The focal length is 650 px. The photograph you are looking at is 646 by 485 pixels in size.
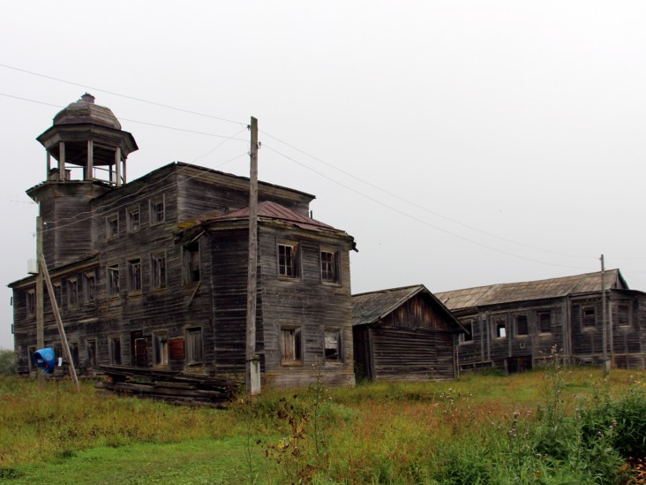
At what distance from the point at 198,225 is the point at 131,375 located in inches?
282

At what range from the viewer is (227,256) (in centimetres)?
2589

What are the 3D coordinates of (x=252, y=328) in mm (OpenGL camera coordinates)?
(-2280, -2781, -20887)

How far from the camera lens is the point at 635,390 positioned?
955 centimetres

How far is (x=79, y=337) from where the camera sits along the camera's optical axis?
116 ft

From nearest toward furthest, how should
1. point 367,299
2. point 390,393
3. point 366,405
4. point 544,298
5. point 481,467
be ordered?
point 481,467
point 366,405
point 390,393
point 367,299
point 544,298

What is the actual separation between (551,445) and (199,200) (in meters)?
23.3

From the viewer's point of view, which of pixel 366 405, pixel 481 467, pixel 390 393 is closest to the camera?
pixel 481 467

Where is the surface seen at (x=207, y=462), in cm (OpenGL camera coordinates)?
(-204, -389, -1135)

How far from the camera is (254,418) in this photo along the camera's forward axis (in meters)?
16.4

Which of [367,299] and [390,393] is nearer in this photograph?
[390,393]

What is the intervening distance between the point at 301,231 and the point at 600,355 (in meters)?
24.6

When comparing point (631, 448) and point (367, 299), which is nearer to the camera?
point (631, 448)

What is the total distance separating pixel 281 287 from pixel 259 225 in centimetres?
265

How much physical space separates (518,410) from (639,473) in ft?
8.65

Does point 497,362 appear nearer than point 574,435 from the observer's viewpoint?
No

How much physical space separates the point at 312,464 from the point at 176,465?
3.85 m

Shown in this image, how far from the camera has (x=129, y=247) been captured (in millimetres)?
31431

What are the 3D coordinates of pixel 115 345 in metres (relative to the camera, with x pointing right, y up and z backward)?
(-10.56, -5.25, -32.53)

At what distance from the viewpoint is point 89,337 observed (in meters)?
34.5

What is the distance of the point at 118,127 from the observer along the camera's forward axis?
3825 cm

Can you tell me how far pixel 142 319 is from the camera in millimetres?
30059

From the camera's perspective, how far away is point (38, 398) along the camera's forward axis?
2098cm
